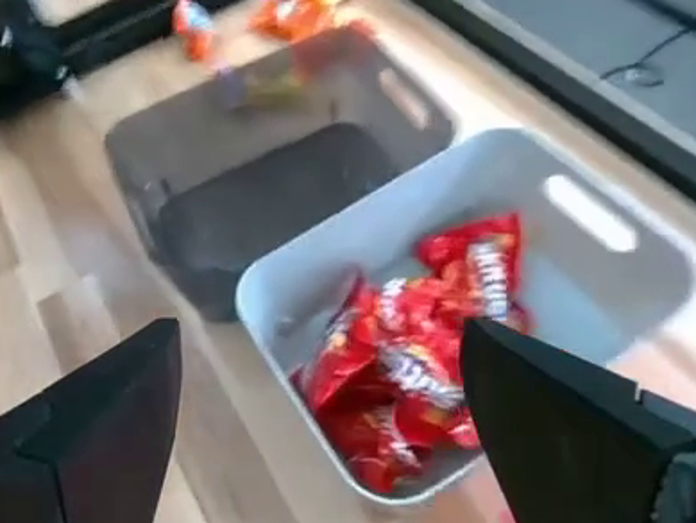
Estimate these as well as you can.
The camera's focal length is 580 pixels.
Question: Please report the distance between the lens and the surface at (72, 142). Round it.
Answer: 48 centimetres

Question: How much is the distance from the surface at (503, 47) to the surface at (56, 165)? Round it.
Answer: 39 centimetres

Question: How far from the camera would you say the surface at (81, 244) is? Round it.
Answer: 42 centimetres

